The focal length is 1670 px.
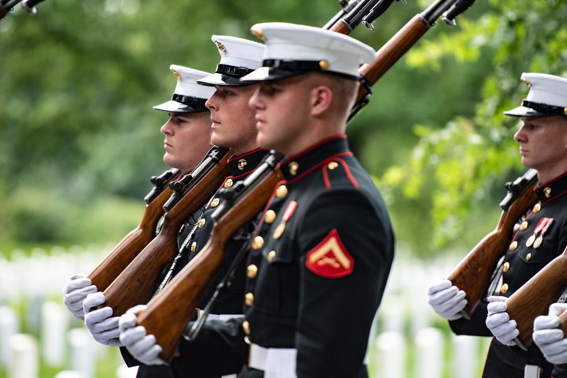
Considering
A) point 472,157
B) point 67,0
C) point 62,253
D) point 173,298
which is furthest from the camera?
point 62,253

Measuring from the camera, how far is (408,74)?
26.6 meters

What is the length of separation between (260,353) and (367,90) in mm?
1455

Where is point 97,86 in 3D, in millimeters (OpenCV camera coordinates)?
(-3061, -1685, 27563)

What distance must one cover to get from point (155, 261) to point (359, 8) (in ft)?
5.23

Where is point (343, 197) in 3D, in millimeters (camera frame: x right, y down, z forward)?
(186, 26, 5222)

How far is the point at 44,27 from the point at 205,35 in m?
3.12

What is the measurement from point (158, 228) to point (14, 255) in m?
28.4

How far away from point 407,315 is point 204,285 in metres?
22.9

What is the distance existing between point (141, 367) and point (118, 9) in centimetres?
1923

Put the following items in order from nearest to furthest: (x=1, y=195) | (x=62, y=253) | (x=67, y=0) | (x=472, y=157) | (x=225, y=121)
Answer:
(x=225, y=121) → (x=472, y=157) → (x=67, y=0) → (x=62, y=253) → (x=1, y=195)

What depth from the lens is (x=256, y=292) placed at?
5439mm

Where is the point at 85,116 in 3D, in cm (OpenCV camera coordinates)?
(-321, -118, 2714)

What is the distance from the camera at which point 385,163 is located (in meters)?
27.5

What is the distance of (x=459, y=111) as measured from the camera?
2556cm

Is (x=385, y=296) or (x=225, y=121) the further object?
(x=385, y=296)

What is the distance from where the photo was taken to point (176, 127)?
30.4 feet

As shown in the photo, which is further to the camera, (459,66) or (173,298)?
(459,66)

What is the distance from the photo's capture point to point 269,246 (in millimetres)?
5415

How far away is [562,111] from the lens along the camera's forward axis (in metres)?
8.02

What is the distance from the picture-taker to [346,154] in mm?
5546

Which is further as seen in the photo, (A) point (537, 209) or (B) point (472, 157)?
(B) point (472, 157)

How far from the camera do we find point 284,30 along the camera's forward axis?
18.1ft
